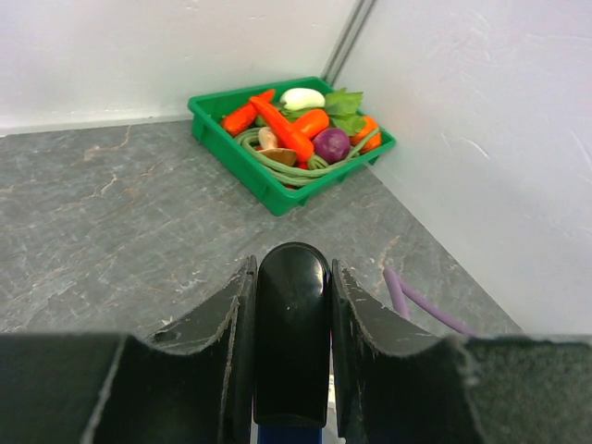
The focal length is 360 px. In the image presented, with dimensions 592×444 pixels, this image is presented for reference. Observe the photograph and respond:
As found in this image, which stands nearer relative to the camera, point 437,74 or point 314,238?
point 314,238

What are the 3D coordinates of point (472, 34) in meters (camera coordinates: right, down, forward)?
(0.294, -0.324, 0.618)

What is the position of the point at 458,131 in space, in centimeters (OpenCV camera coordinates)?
(29.4, -17.1, 67.7)

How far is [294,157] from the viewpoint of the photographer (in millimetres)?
599

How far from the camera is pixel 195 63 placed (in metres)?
0.606

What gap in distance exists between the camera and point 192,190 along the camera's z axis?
0.539 meters

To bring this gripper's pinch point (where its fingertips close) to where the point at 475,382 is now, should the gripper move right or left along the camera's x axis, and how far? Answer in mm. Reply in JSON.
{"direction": "right", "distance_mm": 20}

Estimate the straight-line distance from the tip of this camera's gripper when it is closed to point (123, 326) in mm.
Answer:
306

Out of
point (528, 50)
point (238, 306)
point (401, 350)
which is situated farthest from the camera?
point (528, 50)

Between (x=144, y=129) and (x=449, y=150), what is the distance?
1.804ft

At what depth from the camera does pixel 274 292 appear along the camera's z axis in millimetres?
126

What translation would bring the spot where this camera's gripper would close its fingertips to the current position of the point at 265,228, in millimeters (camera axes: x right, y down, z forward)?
(-52, -12, 400)

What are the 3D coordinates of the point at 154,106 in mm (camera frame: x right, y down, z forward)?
(-251, -198, 614)

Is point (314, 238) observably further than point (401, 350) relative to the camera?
Yes

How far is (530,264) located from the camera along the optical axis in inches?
25.26

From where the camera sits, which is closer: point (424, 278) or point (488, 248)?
point (424, 278)

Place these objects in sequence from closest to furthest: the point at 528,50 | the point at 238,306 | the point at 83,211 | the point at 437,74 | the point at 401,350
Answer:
the point at 401,350, the point at 238,306, the point at 83,211, the point at 528,50, the point at 437,74

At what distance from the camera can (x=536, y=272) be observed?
2.095 feet

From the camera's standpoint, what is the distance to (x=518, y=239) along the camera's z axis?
64.5 centimetres

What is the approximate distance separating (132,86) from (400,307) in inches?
21.22

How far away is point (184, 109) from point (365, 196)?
37.4 centimetres

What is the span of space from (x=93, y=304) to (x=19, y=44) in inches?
13.01

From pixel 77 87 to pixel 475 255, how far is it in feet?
2.414

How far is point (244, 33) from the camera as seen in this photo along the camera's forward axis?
0.623 m

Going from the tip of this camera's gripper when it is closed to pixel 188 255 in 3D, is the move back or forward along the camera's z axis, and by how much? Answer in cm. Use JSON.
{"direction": "forward", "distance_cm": 31.4}

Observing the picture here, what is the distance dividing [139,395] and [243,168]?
0.536 meters

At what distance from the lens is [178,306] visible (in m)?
0.415
